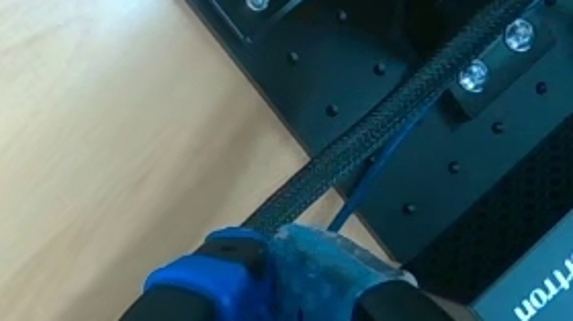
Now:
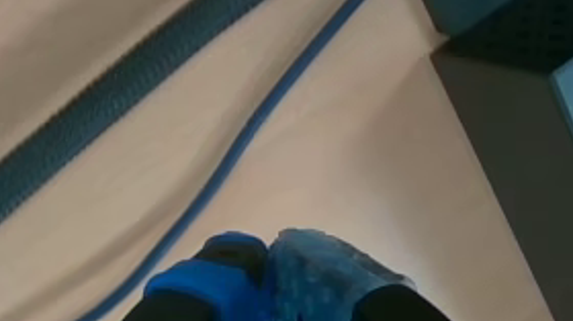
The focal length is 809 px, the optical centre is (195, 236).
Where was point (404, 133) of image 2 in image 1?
out of view
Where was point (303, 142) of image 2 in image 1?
out of view
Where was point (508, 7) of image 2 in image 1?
[444, 236]
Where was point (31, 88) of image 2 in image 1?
out of view
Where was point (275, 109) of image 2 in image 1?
out of view
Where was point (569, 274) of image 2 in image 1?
out of view
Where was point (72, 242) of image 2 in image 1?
out of view
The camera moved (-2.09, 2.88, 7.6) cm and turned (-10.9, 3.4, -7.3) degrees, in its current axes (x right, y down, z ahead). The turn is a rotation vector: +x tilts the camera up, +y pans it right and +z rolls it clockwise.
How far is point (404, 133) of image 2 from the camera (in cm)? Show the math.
In image 1: out of view, so can't triangulate
Depth by eye ≈ 32.6 cm
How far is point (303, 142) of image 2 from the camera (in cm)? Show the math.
In image 1: out of view, so can't triangulate
Depth by eye ≈ 31.8 cm
